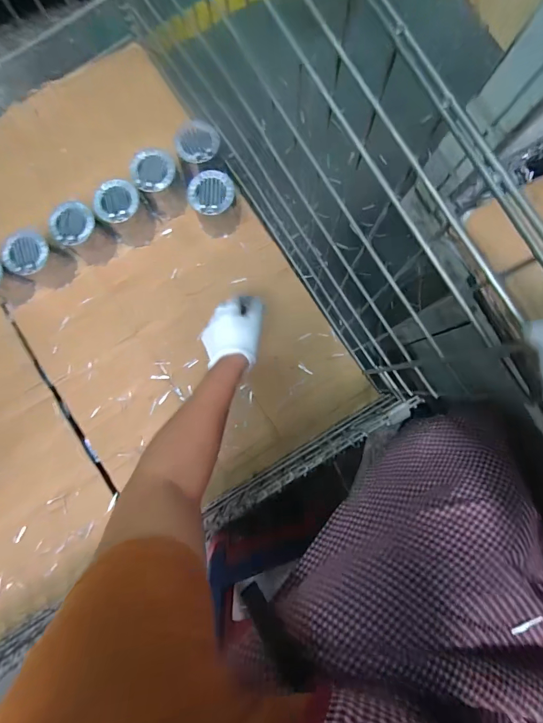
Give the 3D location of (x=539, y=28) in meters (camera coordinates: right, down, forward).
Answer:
(0.124, -0.154, 0.178)

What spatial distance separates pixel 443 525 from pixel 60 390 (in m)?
0.766

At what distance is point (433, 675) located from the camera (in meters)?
0.371

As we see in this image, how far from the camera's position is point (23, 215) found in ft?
2.925

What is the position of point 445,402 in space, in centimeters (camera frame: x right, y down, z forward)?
(38.7, 9.2, 86.1)

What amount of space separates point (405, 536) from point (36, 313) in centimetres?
81.5

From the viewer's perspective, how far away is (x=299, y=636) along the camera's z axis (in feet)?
1.309

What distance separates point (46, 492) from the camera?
2.695 feet

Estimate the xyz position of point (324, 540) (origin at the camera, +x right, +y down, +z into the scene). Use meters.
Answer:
(0.075, 0.254, 0.550)

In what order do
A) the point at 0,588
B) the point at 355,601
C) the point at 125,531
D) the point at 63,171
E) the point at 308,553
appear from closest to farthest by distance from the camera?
the point at 125,531, the point at 355,601, the point at 308,553, the point at 0,588, the point at 63,171

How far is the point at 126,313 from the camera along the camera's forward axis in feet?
2.771

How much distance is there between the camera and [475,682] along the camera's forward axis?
377 millimetres

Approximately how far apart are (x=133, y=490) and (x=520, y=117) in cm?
38.6

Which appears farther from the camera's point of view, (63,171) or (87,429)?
(63,171)

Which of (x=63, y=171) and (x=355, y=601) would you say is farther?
(x=63, y=171)

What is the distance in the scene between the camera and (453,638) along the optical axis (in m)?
0.392

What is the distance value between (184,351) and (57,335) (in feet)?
0.884

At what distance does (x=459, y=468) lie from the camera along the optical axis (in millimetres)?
506

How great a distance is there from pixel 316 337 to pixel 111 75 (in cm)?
75.4

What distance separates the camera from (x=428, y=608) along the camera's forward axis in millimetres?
399

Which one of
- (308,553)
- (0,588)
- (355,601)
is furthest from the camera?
(0,588)

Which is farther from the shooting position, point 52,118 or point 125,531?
point 52,118

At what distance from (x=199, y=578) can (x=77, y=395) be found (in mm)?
674
